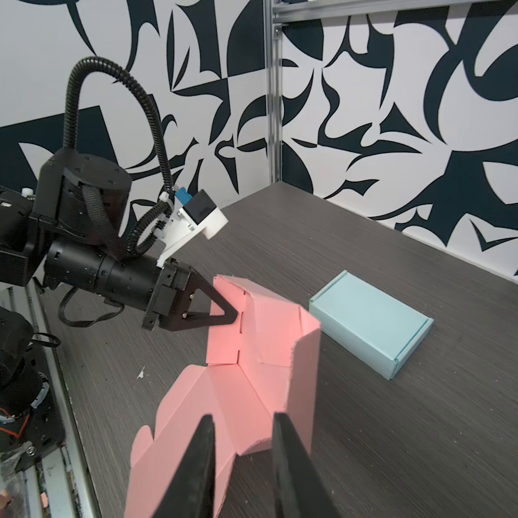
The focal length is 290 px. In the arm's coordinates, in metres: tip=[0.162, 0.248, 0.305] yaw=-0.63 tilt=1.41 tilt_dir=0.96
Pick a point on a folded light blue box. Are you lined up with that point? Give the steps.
Folded light blue box: pixel (370, 323)
Going straight down, the gripper lands: below the image
Error right in the image ≈ 0.165 m
Error up in the image ≈ 0.254 m
Image right, in the arm's axes = (cos(yaw), sin(yaw)) = (cos(-0.63), sin(-0.63)) = (0.808, -0.589)
Image up, in the arm's axes = (-sin(yaw), cos(yaw)) = (0.589, 0.808)
Move = error right · image right + error up · image up = 0.165 · (0.808, -0.589) + 0.254 · (0.589, 0.808) = (0.283, 0.108) m
Target = tip + move = (0.162, 0.248) + (0.283, 0.108) = (0.445, 0.356) m
Distance to move = √(0.283² + 0.108²) = 0.303 m
Lined up (within 0.02 m)? 0.303 ≥ 0.02, so no
